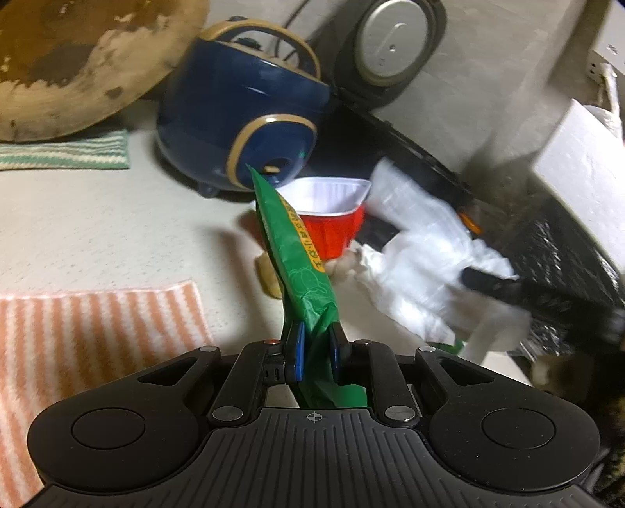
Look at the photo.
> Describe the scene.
A black two-jaw gripper holds a green wrapper with yellow markings above a pale, cluttered counter. Striped cloths lie on the left, and a navy appliance with its lid open stands at the back. Crumpled clear plastic and other clutter fill the right side.
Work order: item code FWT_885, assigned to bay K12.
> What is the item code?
FWT_885
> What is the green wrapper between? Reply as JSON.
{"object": "green wrapper", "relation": "between", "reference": "gripper jaws"}
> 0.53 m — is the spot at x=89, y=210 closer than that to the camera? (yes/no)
yes
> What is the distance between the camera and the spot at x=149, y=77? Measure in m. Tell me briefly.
The camera is separated from the spot at x=149, y=77 by 0.280 m.
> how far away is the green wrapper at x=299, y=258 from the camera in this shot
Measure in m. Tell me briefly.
Seen from the camera, the green wrapper at x=299, y=258 lies at a depth of 0.167 m.
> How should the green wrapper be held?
Gently, without crushing it.
